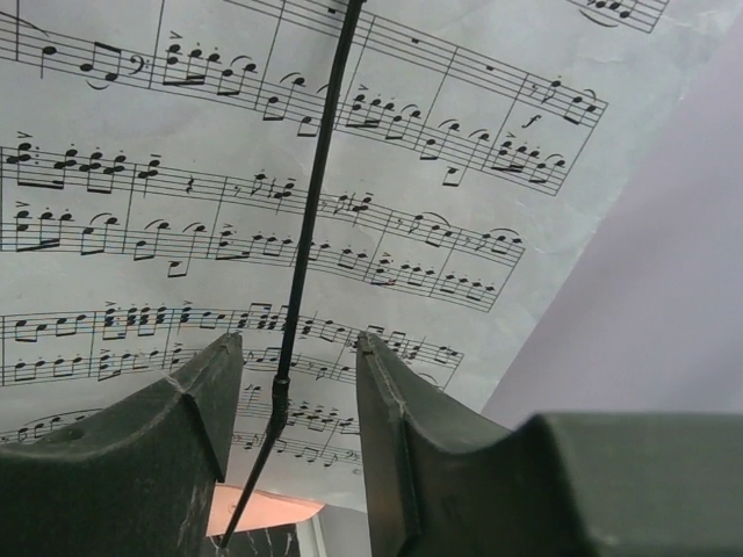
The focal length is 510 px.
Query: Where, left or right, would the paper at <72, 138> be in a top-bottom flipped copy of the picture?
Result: left
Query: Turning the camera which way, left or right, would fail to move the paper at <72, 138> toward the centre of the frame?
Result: right
